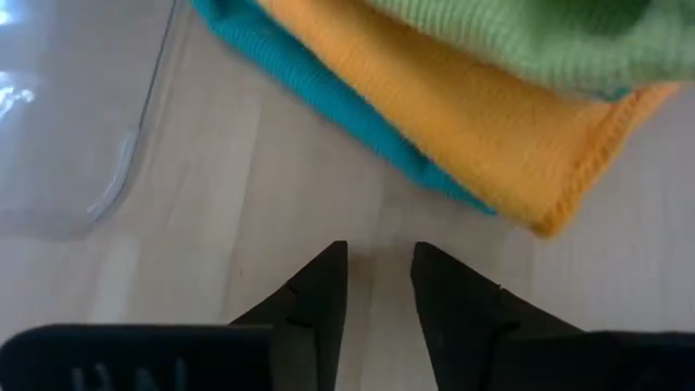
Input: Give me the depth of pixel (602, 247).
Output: 3.9 in.
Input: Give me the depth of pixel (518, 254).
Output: 4.0 in.
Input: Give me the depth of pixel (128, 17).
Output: 5.2 in.
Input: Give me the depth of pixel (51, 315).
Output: 4.5 in.
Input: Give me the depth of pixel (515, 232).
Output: 4.1 in.
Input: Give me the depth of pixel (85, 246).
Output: 4.6 in.
